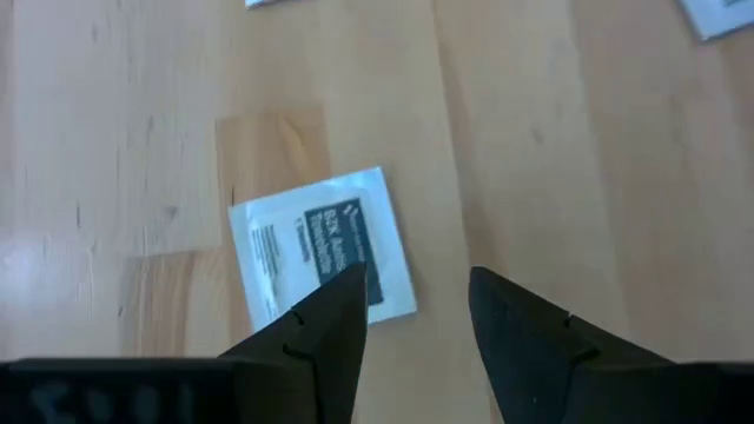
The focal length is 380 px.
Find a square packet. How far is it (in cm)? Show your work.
Pixel: (321, 243)
Edges: (243, 276), (400, 238)
Apparent size = sqrt((400 - 243)^2 + (276 - 238)^2) = 162 px
Real size: about 5.8 cm
Distance from the camera = focal length * real size / apparent size = 380 * 5.8 / 162 = 13.6 cm
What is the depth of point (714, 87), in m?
0.123
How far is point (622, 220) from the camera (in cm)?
12.3
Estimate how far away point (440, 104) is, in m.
0.134
